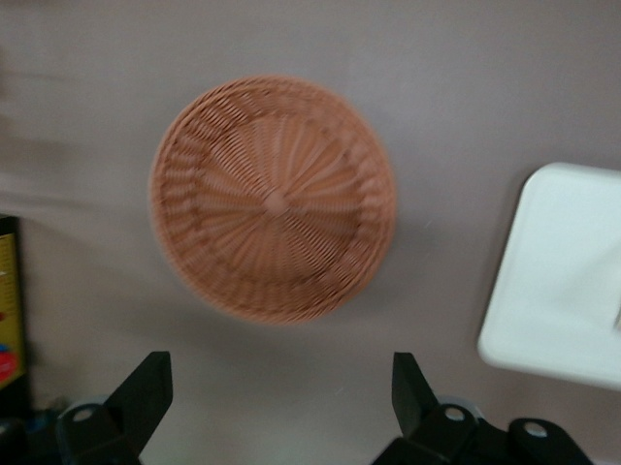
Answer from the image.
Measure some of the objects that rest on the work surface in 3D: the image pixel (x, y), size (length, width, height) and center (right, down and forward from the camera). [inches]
- round brown wicker basket: [273, 199]; [11.3, 11.2, 2.2]; [-1.8, -1.4, 18.6] in

